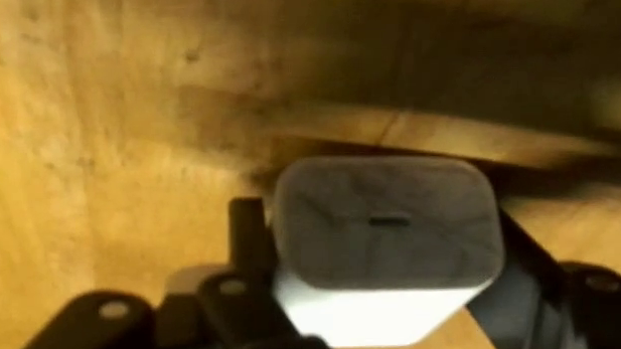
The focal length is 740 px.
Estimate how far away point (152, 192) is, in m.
0.18
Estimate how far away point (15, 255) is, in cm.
23.1
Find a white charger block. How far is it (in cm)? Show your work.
Location: (384, 220)
Edges: (278, 251), (503, 251)
Apparent size = 503 - 278 = 225 px
Real size: about 4.3 cm
Depth = focal length * real size / apparent size = 740 * 4.3 / 225 = 14.1 cm
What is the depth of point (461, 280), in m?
0.14
